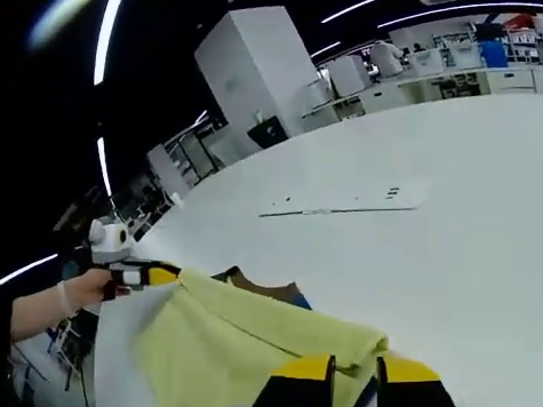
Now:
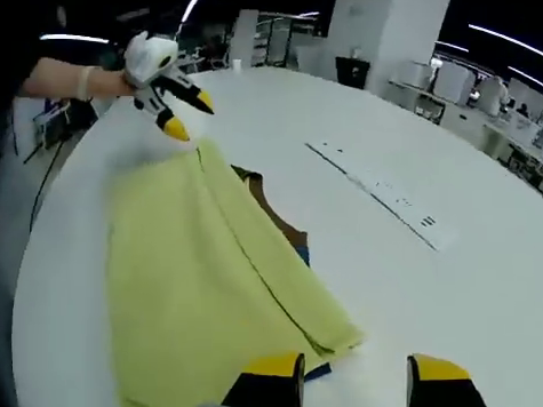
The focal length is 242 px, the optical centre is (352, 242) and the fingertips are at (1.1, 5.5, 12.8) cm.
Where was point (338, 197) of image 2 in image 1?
[308, 234]
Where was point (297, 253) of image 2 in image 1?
[293, 304]
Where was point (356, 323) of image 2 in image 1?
[368, 326]
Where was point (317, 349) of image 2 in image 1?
[346, 372]
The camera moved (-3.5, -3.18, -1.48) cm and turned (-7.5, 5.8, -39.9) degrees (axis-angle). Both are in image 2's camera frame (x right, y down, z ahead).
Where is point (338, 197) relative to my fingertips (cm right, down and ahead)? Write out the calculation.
Same point in image 1: (308, 234)
Lens distortion: small
Corrected for the turn = (308, 234) rotated by (7.5, -5.8, 39.9) degrees = (310, 168)
Parallax in y = 168 − 197 = -29 px
Pixels from centre = 168 − 242 = -74 px
Depth = (focal length × move down − pixels from centre × move ahead) ÷ parallax = (242 × (-3.18) − (-74) × (-1.48)) ÷ (-29) = (-769.56 − 109.52) ÷ (-29) = -879.08 ÷ (-29) = 30.3 cm
Right of the camera ≈ -1.7 cm
Down from the camera ≈ -5.8 cm
From the fingertips = (right, down, depth) − fingertips = (-1.7, -5.8, 30.3) − (1.1, 5.5, 12.8) = (-2.8, -11.3, 17.5) cm
Would the fingertips close on that exact spot? no
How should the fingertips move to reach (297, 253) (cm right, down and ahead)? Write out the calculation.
Same point in image 1: (293, 304)
Lens distortion: too large to triangulate
Estimated depth ≈ 21.4 cm
Right of the camera = (x − centre x) × depth ÷ focal length = (297 − 352) × 21.4 ÷ 242 = -4.9 cm
Down from the camera = (y − centre y) × depth ÷ focal length = (253 − 242) × 21.4 ÷ 242 = 1.0 cm
From the fingertips = (right, down, depth) − fingertips = (-4.9, 1.0, 21.4) − (1.1, 5.5, 12.8) = (-6.0, -4.5, 8.6) cm
Would the fingertips close on that exact spot? no
